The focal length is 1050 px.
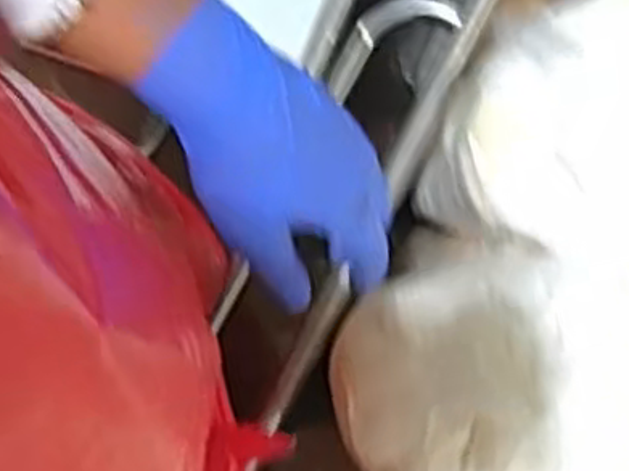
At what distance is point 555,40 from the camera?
673 millimetres

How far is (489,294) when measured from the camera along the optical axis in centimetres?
63.9

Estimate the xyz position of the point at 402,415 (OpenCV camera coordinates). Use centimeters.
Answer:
(5.5, 11.2, 64.1)

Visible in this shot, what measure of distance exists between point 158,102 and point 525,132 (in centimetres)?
30.7

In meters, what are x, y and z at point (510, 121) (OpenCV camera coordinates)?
(0.128, -0.074, 0.677)

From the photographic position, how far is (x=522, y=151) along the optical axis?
2.201 ft

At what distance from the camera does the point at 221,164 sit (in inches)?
18.56

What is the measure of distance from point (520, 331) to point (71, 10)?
1.061 feet

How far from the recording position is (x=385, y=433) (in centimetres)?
64.9

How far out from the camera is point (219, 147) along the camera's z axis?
1.527 ft

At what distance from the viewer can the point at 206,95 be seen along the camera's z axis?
1.483ft

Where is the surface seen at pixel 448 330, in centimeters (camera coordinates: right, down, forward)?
(8.2, 5.8, 63.7)

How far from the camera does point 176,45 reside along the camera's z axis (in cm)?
43.9

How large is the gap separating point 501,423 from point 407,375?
6.8cm

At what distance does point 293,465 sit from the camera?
71.2 cm
